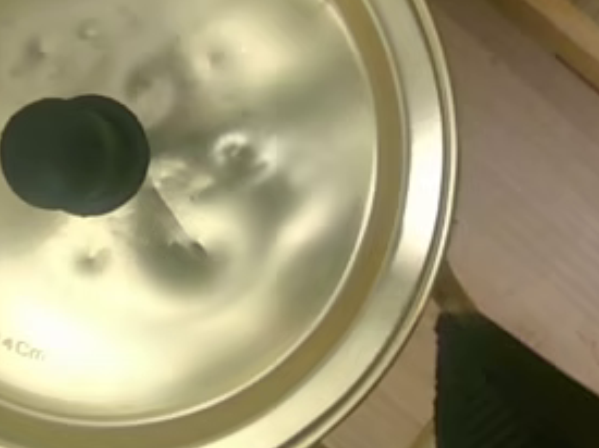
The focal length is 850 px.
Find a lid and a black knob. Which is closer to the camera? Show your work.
Lid: pixel (234, 70), depth ≈ 19.9 cm
Black knob: pixel (75, 153), depth ≈ 17.3 cm
Compare the depths: 17.3 < 19.9
Answer: black knob
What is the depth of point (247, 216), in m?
0.198
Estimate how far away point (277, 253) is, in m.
0.200
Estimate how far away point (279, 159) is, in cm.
19.8
